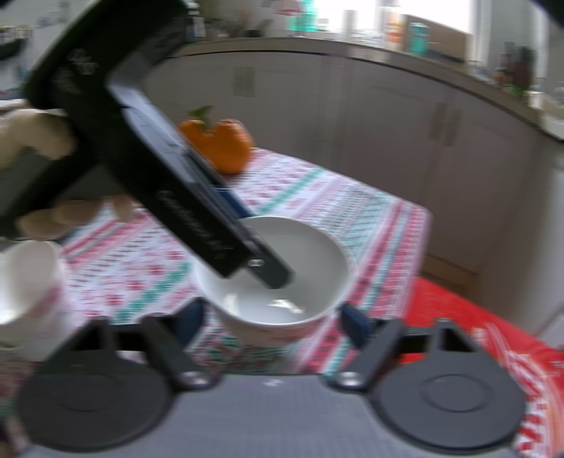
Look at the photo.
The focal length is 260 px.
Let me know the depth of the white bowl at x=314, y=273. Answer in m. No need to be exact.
0.18
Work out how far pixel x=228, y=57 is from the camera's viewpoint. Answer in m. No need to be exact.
0.95
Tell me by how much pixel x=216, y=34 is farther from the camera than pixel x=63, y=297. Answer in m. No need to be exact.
0.97
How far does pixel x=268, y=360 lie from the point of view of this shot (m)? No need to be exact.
0.19
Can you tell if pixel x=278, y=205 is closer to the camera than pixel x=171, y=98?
Yes
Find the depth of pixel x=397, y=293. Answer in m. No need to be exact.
0.25
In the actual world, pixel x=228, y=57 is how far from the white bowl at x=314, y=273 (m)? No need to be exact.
1.16
